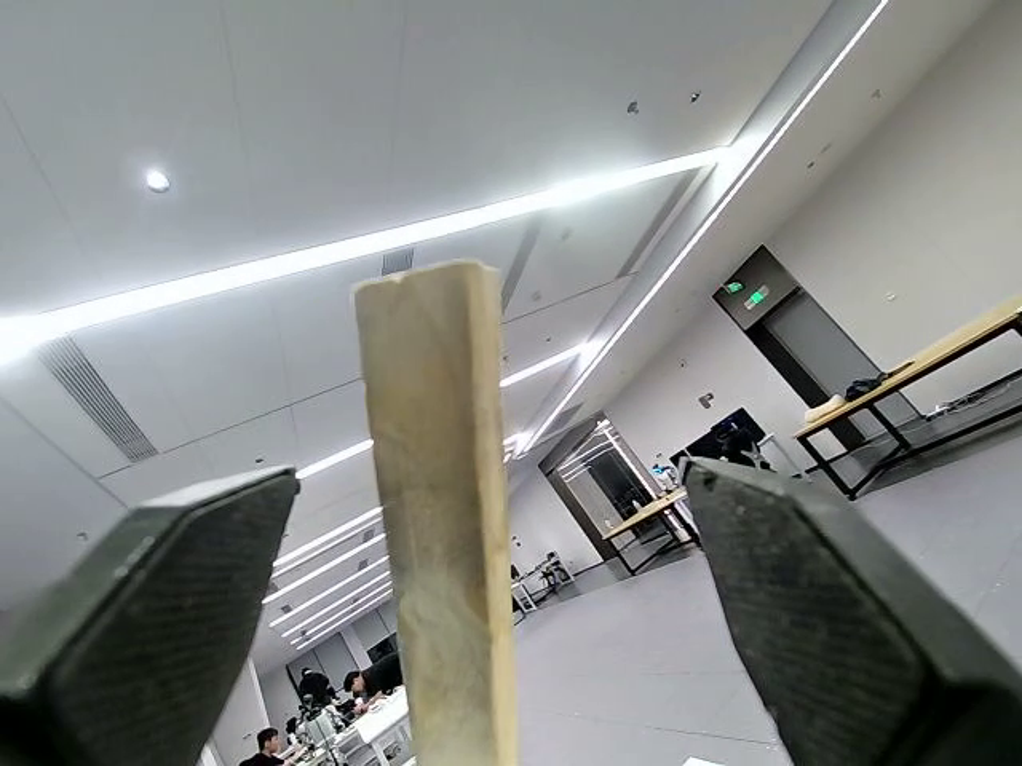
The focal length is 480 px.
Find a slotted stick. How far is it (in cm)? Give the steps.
Position in the image: (427, 323)
Edges: (385, 518), (505, 513)
Size in the image = sqrt((505 - 385)^2 + (518 - 513)^2) = 120 px
Real size: about 2.3 cm
Depth = focal length * real size / size in the image = 480 * 2.3 / 120 = 9.2 cm
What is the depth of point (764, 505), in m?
0.070
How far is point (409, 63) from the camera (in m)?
1.713
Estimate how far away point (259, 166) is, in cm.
173.8
